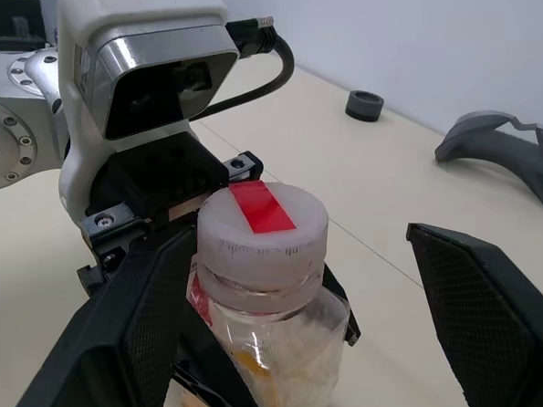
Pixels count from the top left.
farther from viewpoint pixel [248, 157] vs pixel [460, 262] ... pixel [248, 157]
measured depth of pixel [175, 211] ... 4.9 inches
depth reading for pixel [228, 224] ... 4.1 inches
